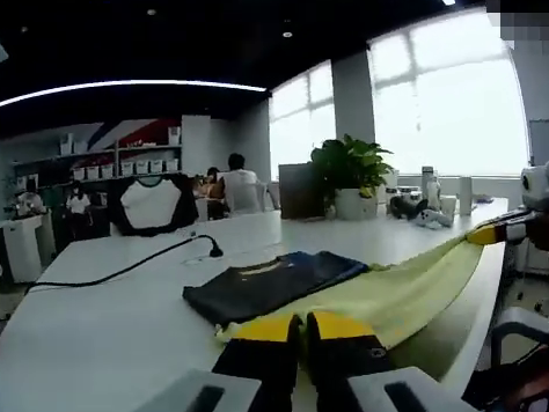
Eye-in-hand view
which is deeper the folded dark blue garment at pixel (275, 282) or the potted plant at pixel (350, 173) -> potted plant
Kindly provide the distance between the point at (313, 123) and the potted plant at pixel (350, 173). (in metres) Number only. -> 2.835
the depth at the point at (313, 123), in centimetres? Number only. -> 357.1
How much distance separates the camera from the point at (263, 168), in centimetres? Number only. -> 483.8
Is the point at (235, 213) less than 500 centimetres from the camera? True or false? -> True
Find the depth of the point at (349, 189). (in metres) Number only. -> 1.009
